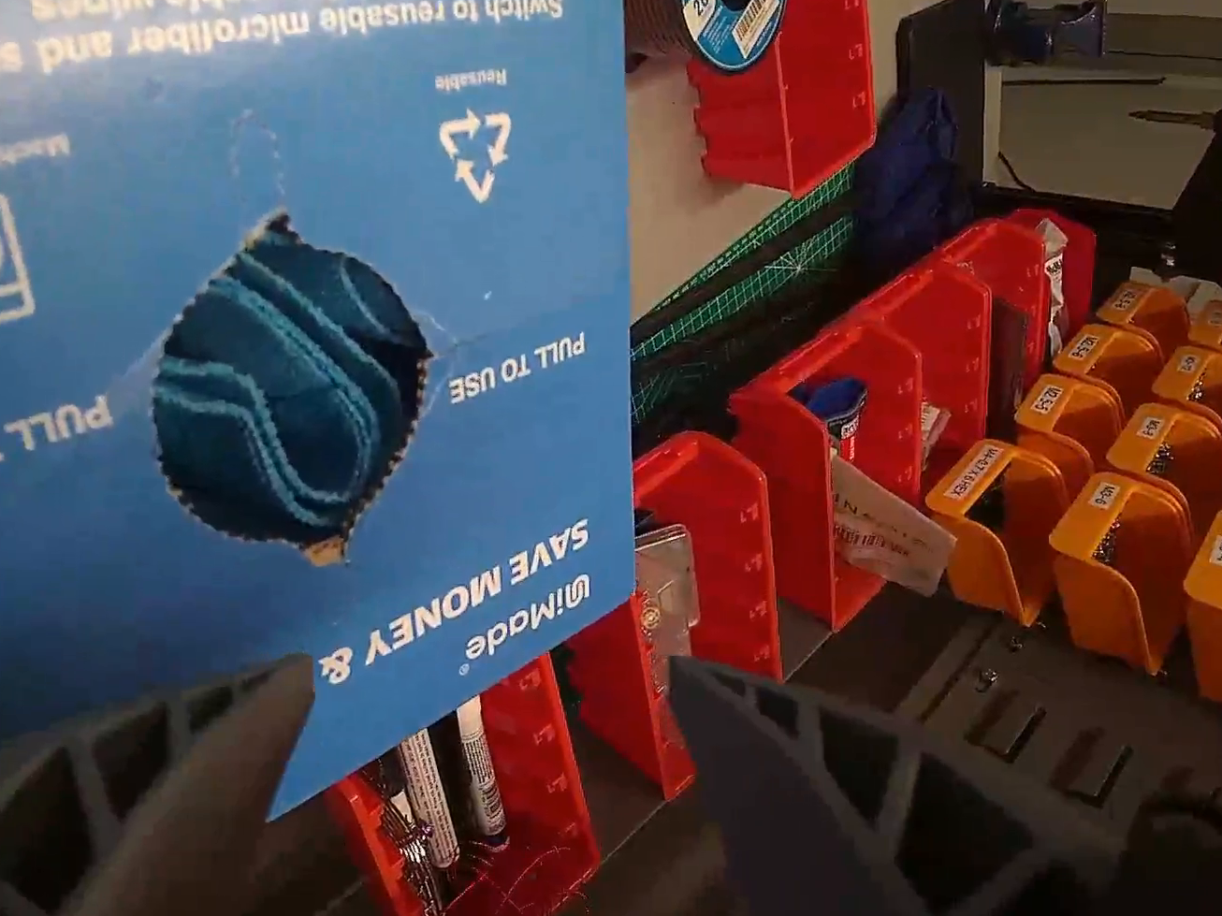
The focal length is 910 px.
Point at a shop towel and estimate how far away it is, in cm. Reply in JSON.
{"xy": [291, 385], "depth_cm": 15.9}
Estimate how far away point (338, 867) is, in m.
0.448
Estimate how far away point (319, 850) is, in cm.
45.9
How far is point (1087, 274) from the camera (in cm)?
69.3
